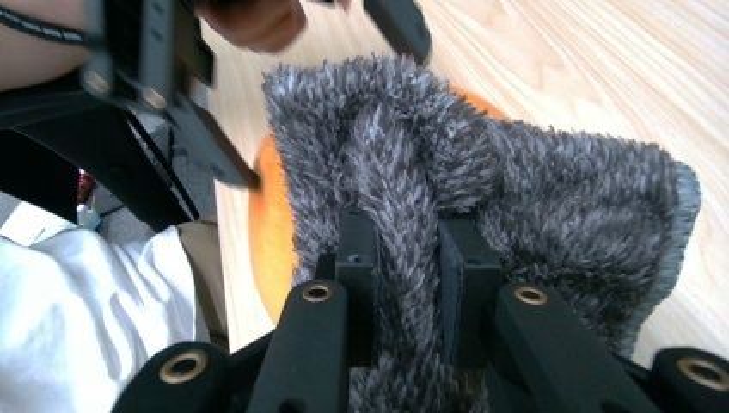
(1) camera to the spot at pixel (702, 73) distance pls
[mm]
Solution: ~220 mm
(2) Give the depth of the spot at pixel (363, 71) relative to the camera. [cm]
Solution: ~8.4 cm
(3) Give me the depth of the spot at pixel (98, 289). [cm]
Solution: ~30.9 cm
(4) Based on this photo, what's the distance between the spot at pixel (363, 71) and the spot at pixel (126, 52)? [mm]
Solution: ~112 mm
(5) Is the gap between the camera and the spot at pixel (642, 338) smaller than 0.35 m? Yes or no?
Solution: yes
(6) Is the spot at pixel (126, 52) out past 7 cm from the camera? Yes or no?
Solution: yes
